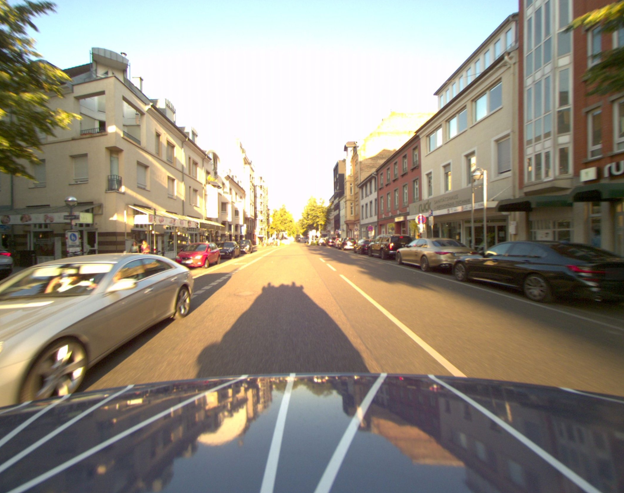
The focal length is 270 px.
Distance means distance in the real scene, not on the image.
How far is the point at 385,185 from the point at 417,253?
19.6 meters

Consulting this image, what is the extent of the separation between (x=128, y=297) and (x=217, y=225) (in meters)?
26.0

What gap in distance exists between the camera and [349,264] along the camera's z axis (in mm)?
15939

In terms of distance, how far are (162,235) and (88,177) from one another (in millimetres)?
5801

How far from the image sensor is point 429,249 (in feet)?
39.2

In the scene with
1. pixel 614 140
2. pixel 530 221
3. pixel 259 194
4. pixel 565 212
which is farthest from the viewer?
pixel 259 194

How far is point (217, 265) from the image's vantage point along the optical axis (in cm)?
1694

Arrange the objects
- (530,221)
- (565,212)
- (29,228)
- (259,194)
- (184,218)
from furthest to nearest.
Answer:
(259,194) → (184,218) → (29,228) → (530,221) → (565,212)

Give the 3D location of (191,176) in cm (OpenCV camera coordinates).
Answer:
(-1133, -660, 2433)

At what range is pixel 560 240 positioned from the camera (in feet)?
41.3

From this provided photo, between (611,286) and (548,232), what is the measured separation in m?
7.09

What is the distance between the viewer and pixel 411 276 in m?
11.1

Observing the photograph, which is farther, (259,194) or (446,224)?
(259,194)

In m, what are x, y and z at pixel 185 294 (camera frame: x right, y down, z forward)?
(-2.68, 1.00, 5.50)

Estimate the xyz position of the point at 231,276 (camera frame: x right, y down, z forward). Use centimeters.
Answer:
(-369, 134, 1203)

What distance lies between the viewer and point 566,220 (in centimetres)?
1088

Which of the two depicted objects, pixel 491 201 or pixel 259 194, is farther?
pixel 259 194

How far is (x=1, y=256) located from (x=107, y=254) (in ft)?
14.7

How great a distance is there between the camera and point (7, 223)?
45.1 ft

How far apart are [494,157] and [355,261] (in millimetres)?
9351

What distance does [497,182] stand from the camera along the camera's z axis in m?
14.1

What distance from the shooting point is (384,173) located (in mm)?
31532

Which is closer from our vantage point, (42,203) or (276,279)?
(276,279)
